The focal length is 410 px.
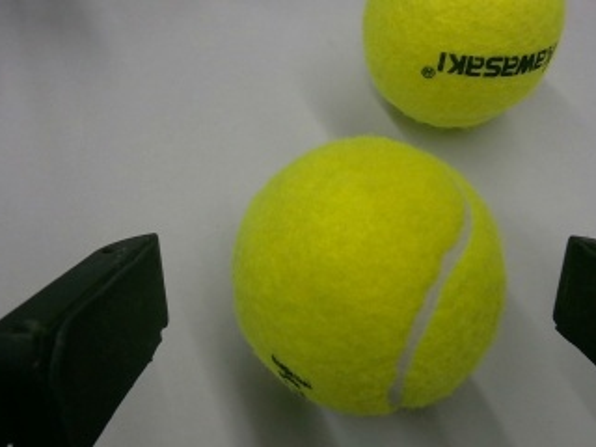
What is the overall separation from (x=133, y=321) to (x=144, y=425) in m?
0.06

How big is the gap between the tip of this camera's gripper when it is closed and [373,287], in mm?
39

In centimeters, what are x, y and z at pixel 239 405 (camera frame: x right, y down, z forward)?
(-1.7, 5.4, 12.2)

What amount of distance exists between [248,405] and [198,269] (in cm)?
4.8

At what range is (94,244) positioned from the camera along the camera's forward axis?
15.0 centimetres

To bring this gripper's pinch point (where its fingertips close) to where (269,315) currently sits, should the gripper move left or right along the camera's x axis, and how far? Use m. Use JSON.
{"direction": "left", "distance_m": 0.022}

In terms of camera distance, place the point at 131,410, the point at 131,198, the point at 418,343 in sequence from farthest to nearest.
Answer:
the point at 131,198 > the point at 131,410 > the point at 418,343

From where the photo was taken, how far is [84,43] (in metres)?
0.20

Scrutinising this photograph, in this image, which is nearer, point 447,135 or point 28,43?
point 447,135

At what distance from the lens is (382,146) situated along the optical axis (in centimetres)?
8.9

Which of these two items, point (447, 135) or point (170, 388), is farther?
point (447, 135)

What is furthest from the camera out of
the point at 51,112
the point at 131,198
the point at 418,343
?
the point at 51,112

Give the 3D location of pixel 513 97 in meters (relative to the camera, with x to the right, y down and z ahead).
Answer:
(0.071, -0.041, 0.128)

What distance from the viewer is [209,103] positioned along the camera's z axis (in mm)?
176

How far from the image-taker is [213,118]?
0.17 meters

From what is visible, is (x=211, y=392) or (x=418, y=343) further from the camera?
(x=211, y=392)

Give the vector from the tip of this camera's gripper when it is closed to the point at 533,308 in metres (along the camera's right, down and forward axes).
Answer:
(0.060, 0.019, 0.015)

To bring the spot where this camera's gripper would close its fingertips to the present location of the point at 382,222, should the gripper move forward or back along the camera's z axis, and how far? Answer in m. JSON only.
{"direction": "back", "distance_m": 0.037}

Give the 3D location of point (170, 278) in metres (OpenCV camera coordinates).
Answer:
(-0.044, 0.019, 0.142)

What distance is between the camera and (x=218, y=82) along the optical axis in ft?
0.59

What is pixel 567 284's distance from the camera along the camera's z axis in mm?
86

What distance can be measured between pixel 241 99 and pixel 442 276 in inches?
5.14

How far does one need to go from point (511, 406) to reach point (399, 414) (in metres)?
0.03

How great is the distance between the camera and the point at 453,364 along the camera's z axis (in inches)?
3.09

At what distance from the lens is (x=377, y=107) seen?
0.552ft

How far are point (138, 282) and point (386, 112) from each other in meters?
0.12
